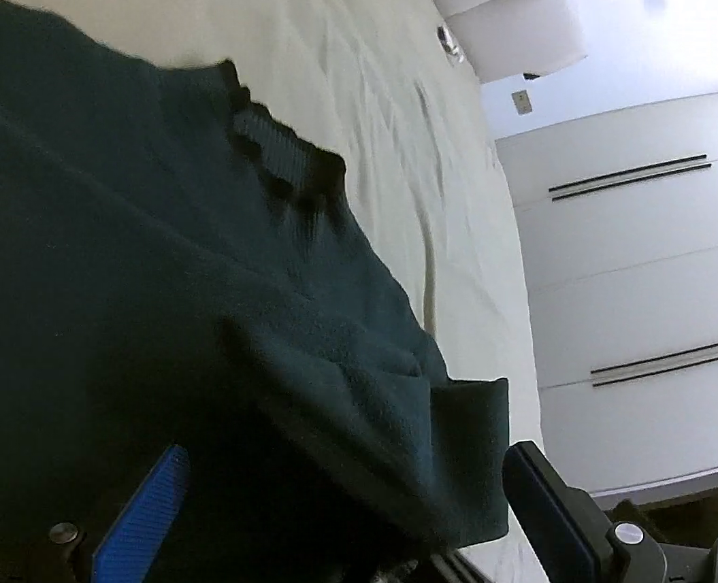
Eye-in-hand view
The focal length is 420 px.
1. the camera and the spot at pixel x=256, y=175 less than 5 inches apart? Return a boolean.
False
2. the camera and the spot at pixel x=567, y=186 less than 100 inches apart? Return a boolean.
True
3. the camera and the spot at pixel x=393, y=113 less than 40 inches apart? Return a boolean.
True
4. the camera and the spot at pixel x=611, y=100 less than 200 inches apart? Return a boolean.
True
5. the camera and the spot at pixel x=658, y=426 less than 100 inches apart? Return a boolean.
True
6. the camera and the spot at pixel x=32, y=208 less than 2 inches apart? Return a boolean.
False
